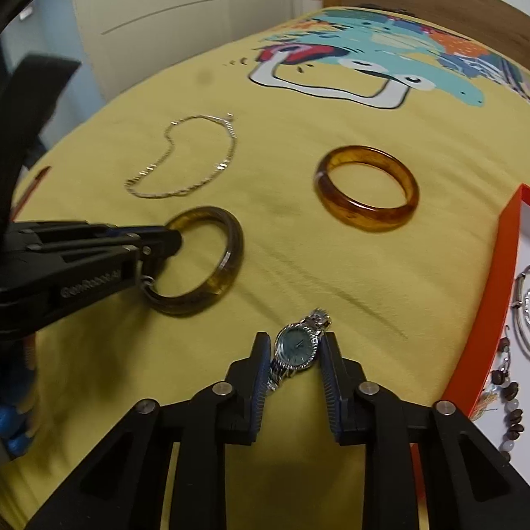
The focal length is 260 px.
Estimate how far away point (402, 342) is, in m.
0.121
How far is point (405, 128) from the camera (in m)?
0.201
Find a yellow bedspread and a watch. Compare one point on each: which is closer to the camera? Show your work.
Yellow bedspread: at (395, 84), depth ≈ 25.6 cm
Watch: at (297, 342), depth ≈ 12.1 cm
Compare the depths: 12.1 < 25.6
Closer to the camera: watch
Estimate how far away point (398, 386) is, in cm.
11.1
